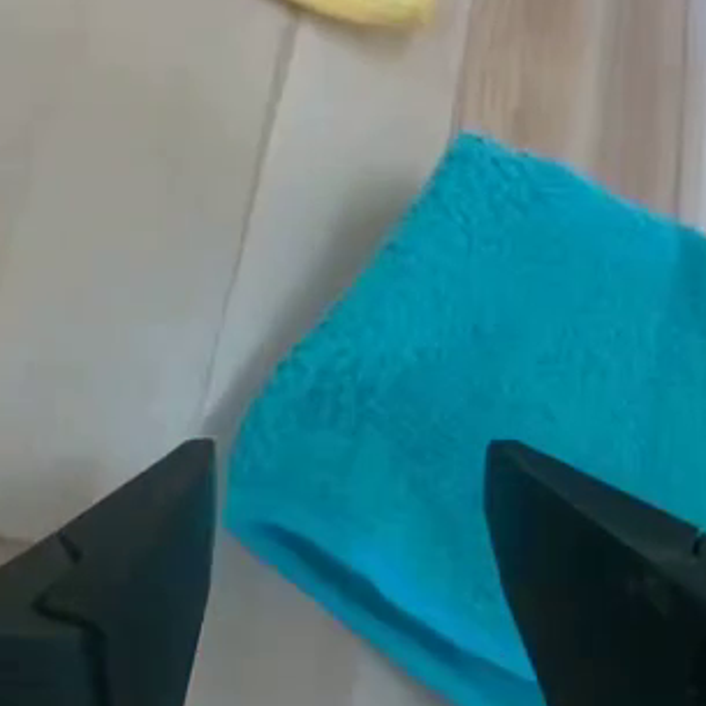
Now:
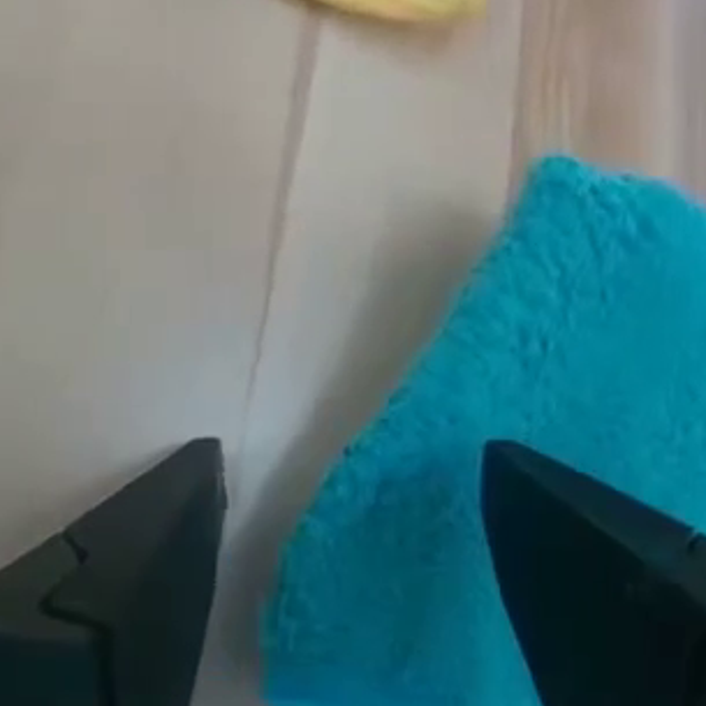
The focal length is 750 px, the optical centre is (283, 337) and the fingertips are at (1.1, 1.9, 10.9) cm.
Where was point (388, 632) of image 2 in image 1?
[318, 475]
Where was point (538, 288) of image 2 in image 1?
[447, 235]
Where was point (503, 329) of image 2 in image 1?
[419, 265]
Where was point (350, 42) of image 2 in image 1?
[323, 40]
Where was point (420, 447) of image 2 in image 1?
[351, 349]
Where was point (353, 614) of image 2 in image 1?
[292, 460]
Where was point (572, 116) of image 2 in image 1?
[505, 110]
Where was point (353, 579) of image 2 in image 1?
[297, 442]
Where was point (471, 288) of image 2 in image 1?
[396, 230]
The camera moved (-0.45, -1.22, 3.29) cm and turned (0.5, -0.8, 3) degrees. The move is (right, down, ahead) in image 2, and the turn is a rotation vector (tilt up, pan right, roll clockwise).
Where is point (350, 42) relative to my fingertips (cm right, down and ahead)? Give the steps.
Match in image 1: (323, 40)
Lens distortion: small
Without the rotation = (323, 40) rotated by (-0.5, 0.8, -3) degrees = (318, 45)
Shift in x = 318 - 350 = -32 px
Pixels from centre = 318 - 283 = 35 px
Depth = (focal length · move right - pixels from centre · move ahead) / shift = (750 · (-0.45) - 35 · 3.29) / (-32) = (-337.5 - 115.15) / (-32) = -452.65 / (-32) = 14.1 cm
Right of the camera = (x - centre x) · depth / focal length = (350 - 283) · 14.1 / 750 = 1.3 cm
Down from the camera = (y - centre y) · depth / focal length = (42 - 337) · 14.1 / 750 = -5.5 cm
From the fingertips = (right, down, depth) - fingertips = (1.3, -5.5, 14.1) - (1.1, 1.9, 10.9) = (0.2, -7.4, 3.2) cm
Between the fingers? no
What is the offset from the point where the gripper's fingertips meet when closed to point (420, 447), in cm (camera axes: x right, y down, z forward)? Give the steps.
Match in image 1: (351, 349)
Lens distortion: small
Without the rotation = (351, 349) rotated by (-0.5, 0.8, -3) degrees = (362, 352)
Shift in y = 352 - 447 = -95 px
Pixels from centre = 352 - 337 = 15 px
Depth = (focal length · move down - pixels from centre · move ahead) / shift = (750 · (-1.22) - 15 · 3.29) / (-95) = (-915 - 49.35) / (-95) = -964.35 / (-95) = 10.2 cm
Right of the camera = (x - centre x) · depth / focal length = (420 - 283) · 10.2 / 750 = 1.9 cm
Down from the camera = (y - centre y) · depth / focal length = (447 - 337) · 10.2 / 750 = 1.5 cm
From the fingertips = (right, down, depth) - fingertips = (1.9, 1.5, 10.2) - (1.1, 1.9, 10.9) = (0.8, -0.4, -0.7) cm
Between the fingers? yes
